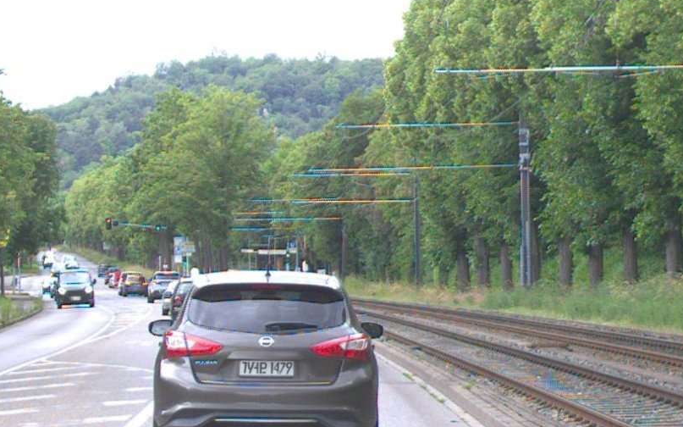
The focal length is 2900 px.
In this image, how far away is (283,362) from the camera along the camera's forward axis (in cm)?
2158

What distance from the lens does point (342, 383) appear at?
21.7 meters

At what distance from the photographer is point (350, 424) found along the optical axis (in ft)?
70.9

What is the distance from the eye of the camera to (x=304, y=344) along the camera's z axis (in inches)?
854

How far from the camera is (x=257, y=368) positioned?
21.6m
